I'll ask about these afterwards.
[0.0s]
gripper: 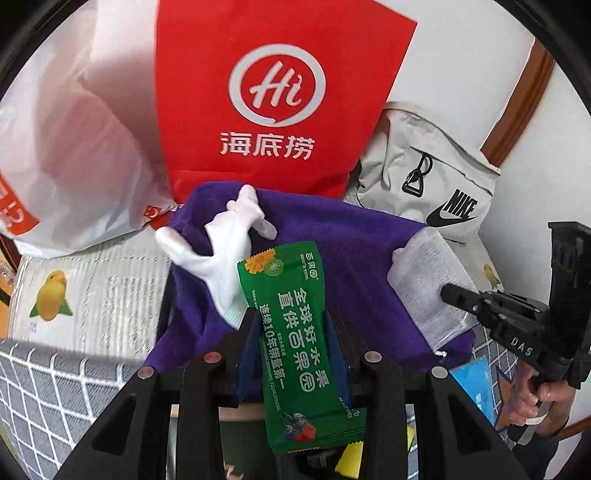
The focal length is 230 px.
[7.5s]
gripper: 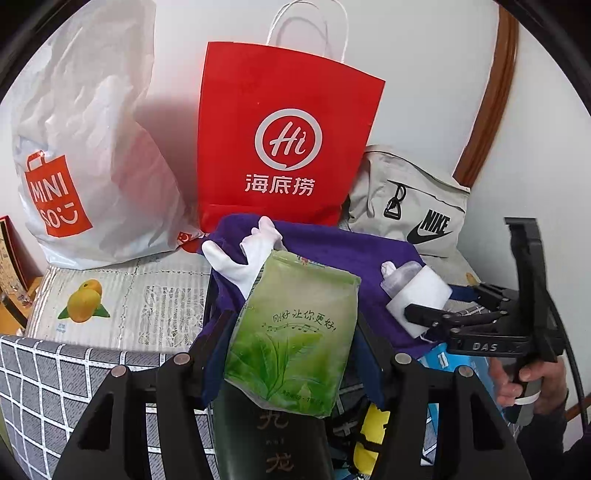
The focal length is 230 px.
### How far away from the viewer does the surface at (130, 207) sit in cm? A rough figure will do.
Roughly 19cm.

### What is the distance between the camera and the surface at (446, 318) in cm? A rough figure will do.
15cm or so.

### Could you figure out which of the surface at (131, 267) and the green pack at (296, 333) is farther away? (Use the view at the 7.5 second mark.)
The surface at (131, 267), it's more distant.

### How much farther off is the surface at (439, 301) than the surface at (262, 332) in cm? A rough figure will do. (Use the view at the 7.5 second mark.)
Something like 11cm.

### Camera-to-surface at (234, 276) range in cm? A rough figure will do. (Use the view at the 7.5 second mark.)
Close to 23cm.

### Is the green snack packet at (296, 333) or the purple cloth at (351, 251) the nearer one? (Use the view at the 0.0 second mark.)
the green snack packet

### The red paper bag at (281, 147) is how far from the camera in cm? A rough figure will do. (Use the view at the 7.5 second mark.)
Roughly 26cm from the viewpoint.

